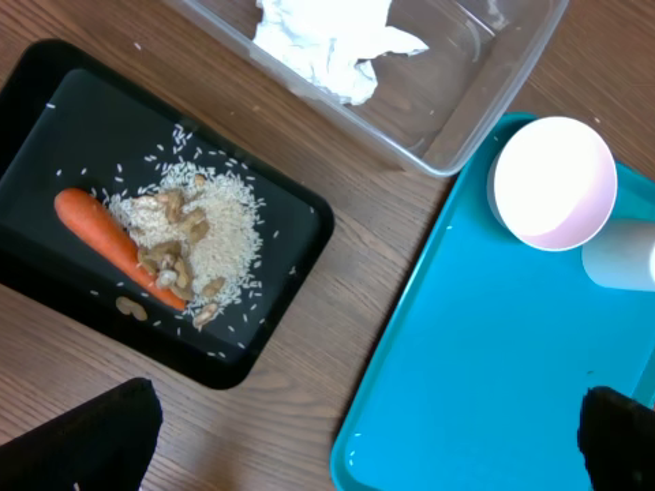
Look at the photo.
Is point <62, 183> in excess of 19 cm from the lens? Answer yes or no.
yes
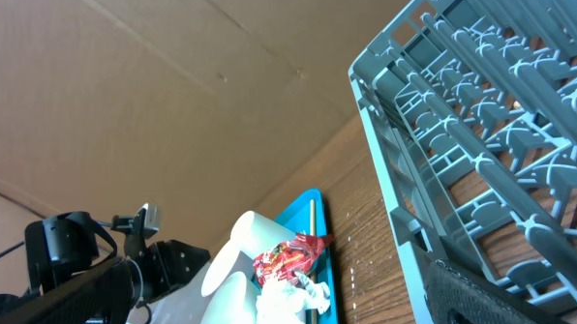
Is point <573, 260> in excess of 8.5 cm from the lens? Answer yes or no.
yes
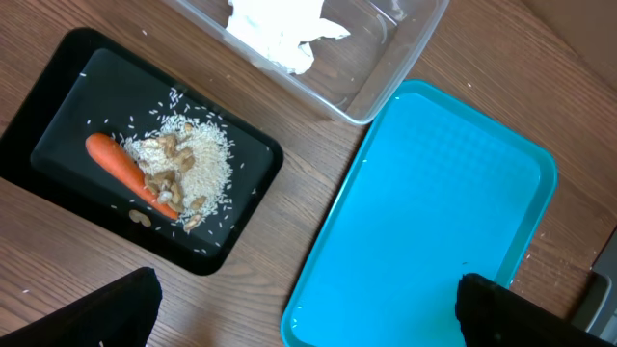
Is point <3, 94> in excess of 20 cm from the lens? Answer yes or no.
yes
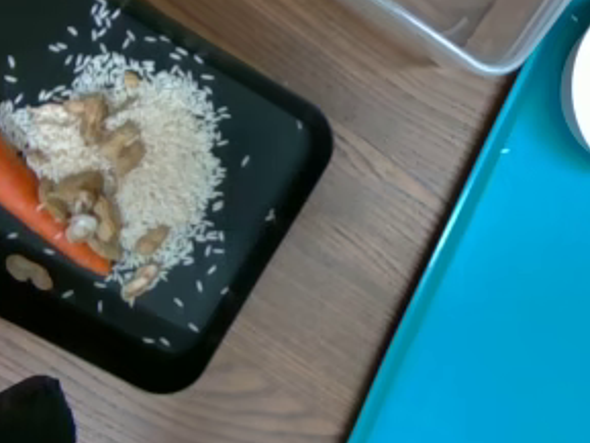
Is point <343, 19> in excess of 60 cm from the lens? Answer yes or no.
no
